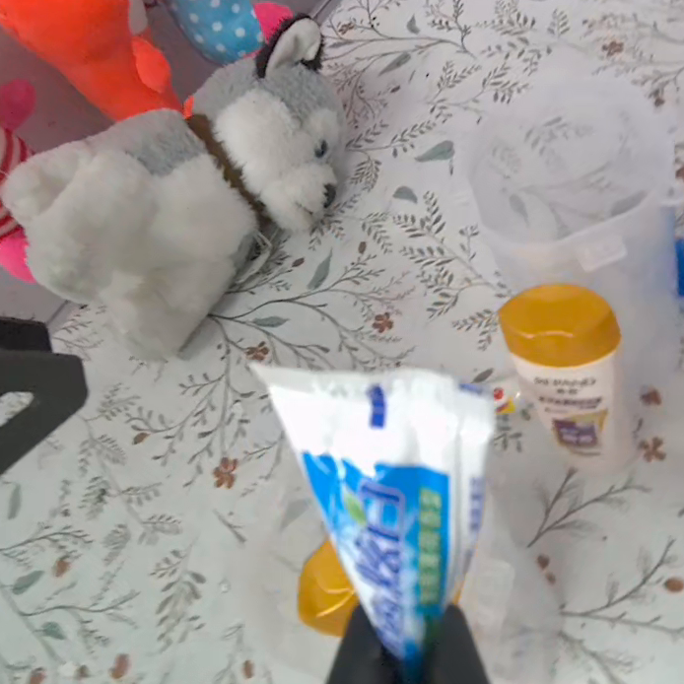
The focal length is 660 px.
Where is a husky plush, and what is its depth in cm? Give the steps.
Position in the image: (142, 209)
Opposite edges: (45, 286), (342, 129)
Size in the image = sqrt((342 - 45)**2 + (286 - 129)**2) = 336 px
Real size ~ 21.3 cm
Distance = focal length * real size / size in the image = 660 * 21.3 / 336 = 41.8 cm
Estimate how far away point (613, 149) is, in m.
0.252
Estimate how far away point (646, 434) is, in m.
0.324
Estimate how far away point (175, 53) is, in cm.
59.2
